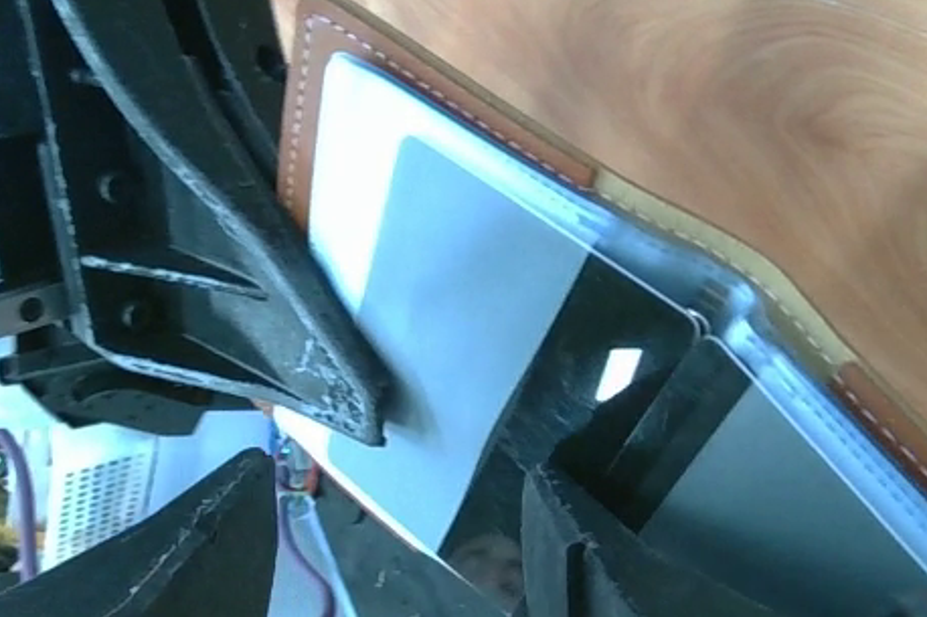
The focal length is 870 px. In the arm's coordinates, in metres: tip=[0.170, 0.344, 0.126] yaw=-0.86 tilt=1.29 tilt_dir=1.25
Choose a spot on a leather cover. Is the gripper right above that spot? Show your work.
Leather cover: pixel (336, 27)
Going straight down, the gripper lands at: (483, 468)
Offset right in the image ~ 0.015 m (as if seen from straight overhead; perspective puts the point's pixel left of the landing spot)
Offset up in the image ~ 0.069 m
Image right, in the arm's axes = (cos(yaw), sin(yaw)) = (cos(-0.86), sin(-0.86)) = (0.652, -0.758)
Image up, in the arm's axes = (-sin(yaw), cos(yaw)) = (0.758, 0.652)
Move = offset right * image right + offset up * image up = 0.015 * (0.652, -0.758) + 0.069 * (0.758, 0.652) = (0.062, 0.034) m
Goal = tip + move = (0.170, 0.344) + (0.062, 0.034) = (0.232, 0.378) m
Length of the move = sqrt(0.062**2 + 0.034**2) = 0.071 m
Lined up (within 0.02 m)? 0.071 >= 0.02, so no
